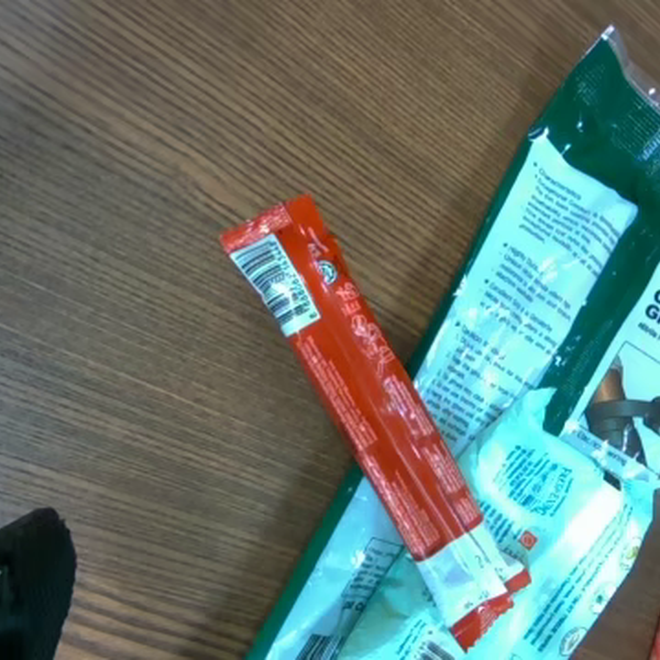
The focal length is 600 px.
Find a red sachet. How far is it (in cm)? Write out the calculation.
Position in the image: (365, 413)
Edge pixels: (262, 214), (498, 616)
Size in the image = √((498 − 262)² + (616 − 214)²) = 466 px
Real size ≈ 15.2 cm
Depth = focal length × real size / size in the image = 600 × 15.2 / 466 = 19.6 cm
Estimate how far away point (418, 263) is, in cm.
21.7
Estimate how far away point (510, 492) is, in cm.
20.3
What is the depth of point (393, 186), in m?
0.210
